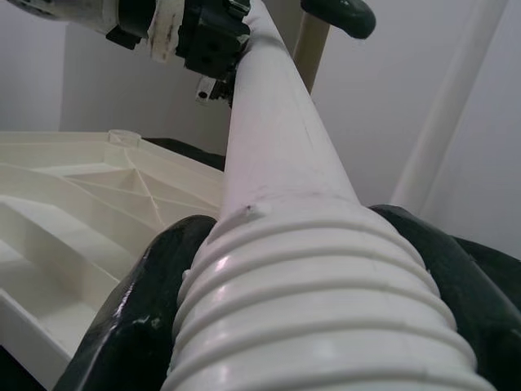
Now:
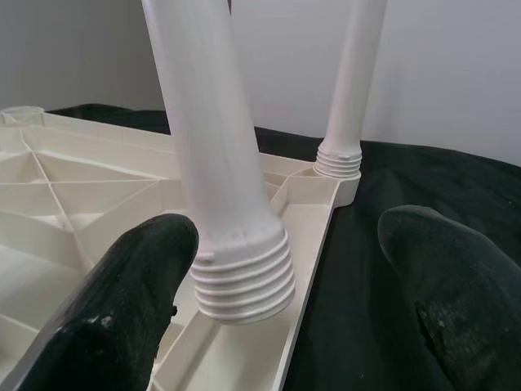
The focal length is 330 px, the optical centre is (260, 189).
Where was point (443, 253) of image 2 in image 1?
on the gripper
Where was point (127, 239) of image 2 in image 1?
on the gripper
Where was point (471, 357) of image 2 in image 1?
on the gripper
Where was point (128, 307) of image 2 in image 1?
on the gripper
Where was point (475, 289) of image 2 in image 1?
on the gripper
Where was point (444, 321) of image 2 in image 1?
on the gripper
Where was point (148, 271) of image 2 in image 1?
on the gripper
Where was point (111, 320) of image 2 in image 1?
on the gripper
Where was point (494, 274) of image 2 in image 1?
on the gripper
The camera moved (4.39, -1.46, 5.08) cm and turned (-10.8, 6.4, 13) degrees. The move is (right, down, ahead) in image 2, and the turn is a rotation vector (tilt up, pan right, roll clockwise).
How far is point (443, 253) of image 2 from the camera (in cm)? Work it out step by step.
In image 1: it moves with the camera, so can't triangulate
Depth ≈ 7.0 cm
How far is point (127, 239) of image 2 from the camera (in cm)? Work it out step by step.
In image 1: it moves with the camera, so can't triangulate
Depth ≈ 7.4 cm
